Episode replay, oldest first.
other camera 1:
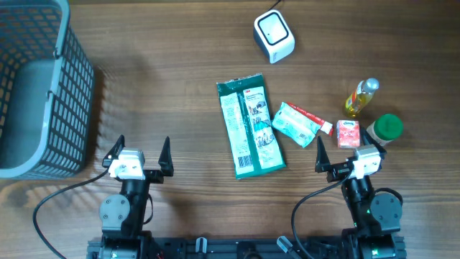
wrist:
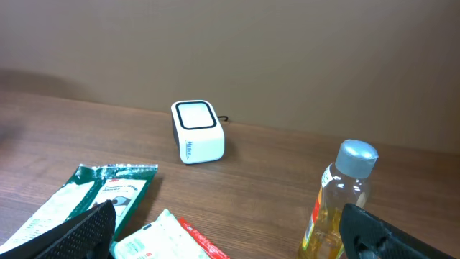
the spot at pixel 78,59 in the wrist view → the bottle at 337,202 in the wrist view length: 72.8 cm
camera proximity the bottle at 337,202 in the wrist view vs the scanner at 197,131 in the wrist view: the bottle
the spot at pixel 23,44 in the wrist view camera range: 66.0 cm
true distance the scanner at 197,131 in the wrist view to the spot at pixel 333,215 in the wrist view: 27.9 cm
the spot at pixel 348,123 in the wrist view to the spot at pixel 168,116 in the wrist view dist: 47.6 cm
